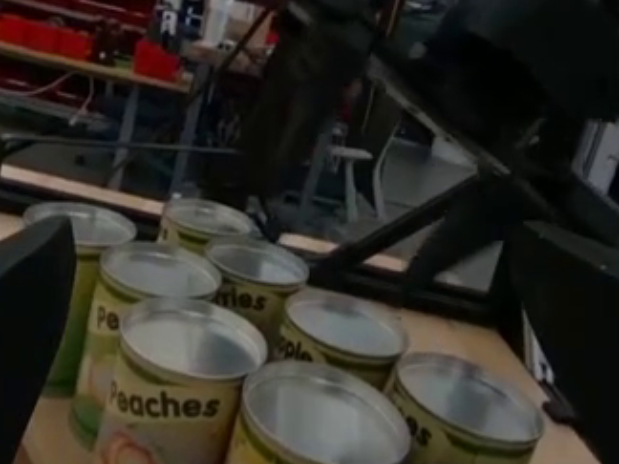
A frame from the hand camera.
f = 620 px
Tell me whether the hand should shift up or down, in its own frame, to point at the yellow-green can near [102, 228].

down

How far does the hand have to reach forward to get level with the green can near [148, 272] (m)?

0.196

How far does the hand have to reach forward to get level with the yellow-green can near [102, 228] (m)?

0.246

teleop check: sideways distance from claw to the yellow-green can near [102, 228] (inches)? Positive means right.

-4.1

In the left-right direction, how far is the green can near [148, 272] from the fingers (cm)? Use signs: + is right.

-6.8

